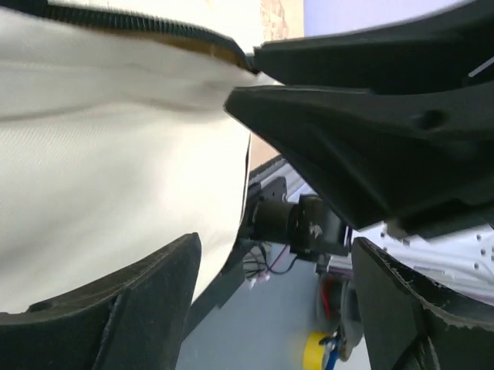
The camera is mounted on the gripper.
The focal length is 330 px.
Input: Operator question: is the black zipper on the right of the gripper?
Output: no
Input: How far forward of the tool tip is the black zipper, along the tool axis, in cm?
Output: 4.0
